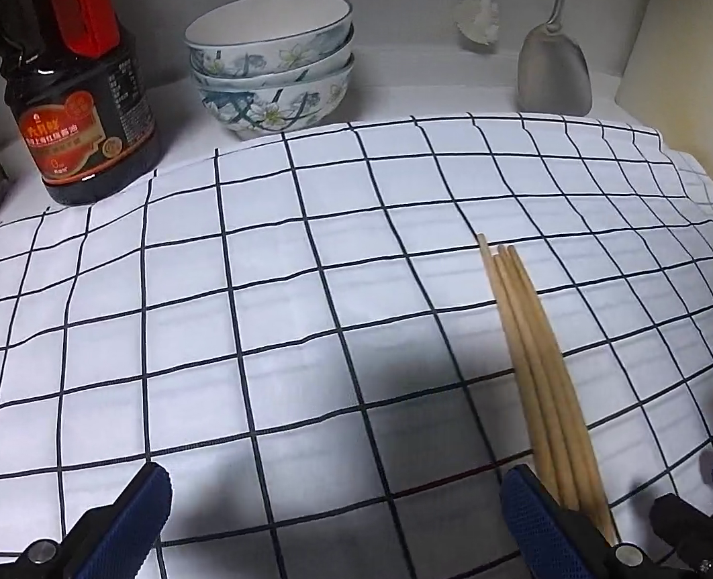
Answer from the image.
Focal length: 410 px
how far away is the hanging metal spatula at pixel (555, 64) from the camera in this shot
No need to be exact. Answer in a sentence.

I'd estimate 30 cm.

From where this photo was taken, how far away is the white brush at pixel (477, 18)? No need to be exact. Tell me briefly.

Depth: 33 cm.

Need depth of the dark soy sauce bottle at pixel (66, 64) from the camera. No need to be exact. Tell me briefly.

About 18 cm.

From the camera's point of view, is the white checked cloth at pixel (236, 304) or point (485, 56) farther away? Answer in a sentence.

Point (485, 56) is the more distant one.

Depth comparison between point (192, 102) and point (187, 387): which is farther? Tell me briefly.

point (192, 102)

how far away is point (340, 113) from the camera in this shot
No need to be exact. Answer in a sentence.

The camera is 33 cm from point (340, 113).

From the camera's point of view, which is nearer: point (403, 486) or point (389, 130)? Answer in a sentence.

That's point (403, 486).

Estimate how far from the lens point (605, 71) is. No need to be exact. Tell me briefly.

About 42 cm from the camera.

